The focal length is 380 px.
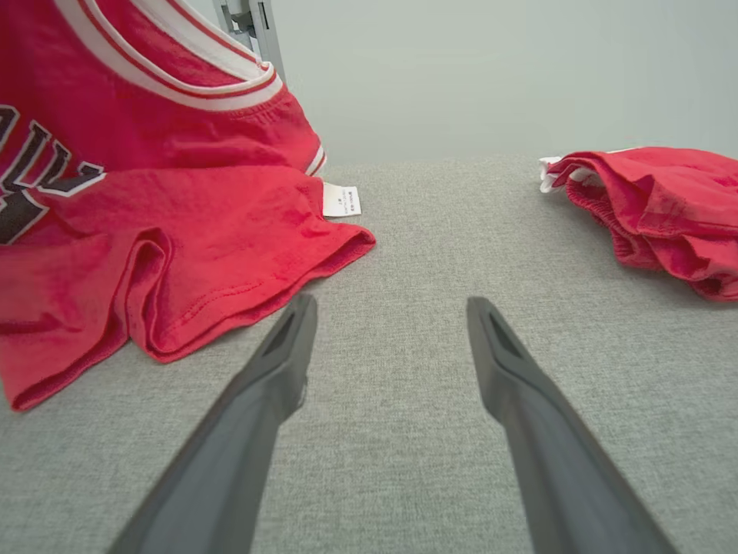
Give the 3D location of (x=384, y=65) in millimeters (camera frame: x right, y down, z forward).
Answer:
(25, -338, 602)

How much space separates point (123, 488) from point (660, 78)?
2.833 ft

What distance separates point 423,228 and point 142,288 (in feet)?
0.59

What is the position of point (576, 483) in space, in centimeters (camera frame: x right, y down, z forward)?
(3.2, 3.2, 5.8)

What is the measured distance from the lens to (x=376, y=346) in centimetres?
19.6

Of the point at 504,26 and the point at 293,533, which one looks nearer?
the point at 293,533

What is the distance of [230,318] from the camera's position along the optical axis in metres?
0.21

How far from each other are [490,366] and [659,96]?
800 millimetres

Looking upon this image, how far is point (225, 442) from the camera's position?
0.211ft

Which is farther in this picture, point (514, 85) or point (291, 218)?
point (514, 85)

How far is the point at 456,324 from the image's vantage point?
203 millimetres

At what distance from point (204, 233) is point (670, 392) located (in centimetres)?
25.8

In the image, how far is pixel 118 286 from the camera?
19.7cm

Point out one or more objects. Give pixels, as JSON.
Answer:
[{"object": "garment", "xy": [118, 215]}]

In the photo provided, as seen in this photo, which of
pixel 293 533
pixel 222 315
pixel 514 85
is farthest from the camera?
pixel 514 85

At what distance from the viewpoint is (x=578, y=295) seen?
0.21 m

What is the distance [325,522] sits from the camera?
141 millimetres

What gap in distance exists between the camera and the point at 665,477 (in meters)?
0.14
